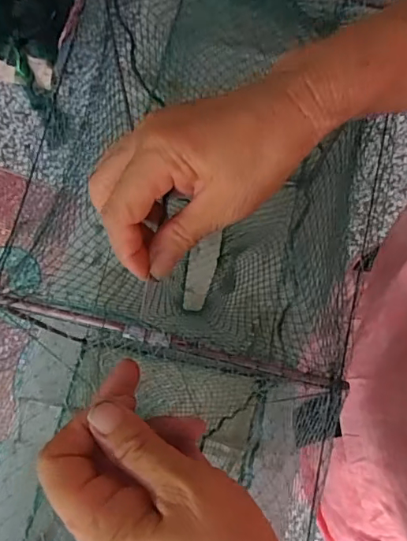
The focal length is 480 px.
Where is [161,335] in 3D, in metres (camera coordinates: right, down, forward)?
(-0.022, 0.034, 0.251)

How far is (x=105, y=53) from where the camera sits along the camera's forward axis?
4.151ft

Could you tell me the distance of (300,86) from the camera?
0.234 metres

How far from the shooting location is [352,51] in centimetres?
24.2

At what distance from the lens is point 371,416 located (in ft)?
0.924

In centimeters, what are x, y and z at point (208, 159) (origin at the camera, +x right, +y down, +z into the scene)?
(0.2, -5.2, 22.8)

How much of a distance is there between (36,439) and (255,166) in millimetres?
402

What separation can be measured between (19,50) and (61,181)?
329 millimetres

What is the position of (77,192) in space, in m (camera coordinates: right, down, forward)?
(-0.343, -0.211, 1.318)

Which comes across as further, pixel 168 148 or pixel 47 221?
pixel 47 221

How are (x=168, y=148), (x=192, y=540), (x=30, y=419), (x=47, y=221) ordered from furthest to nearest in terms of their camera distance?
1. (x=47, y=221)
2. (x=30, y=419)
3. (x=168, y=148)
4. (x=192, y=540)

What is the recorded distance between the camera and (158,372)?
1.662 feet

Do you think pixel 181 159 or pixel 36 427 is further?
pixel 36 427

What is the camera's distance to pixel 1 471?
1.655 feet

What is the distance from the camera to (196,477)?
7.39 inches

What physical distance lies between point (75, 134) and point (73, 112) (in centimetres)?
5.7

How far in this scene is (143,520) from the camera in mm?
179

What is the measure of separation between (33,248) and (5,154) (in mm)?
261

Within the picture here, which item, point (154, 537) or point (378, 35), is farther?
point (378, 35)

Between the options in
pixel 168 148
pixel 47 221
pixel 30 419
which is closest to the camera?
pixel 168 148

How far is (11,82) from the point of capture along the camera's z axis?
1319 mm

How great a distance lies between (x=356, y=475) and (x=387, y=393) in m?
0.073

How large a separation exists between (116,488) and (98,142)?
4.072 feet
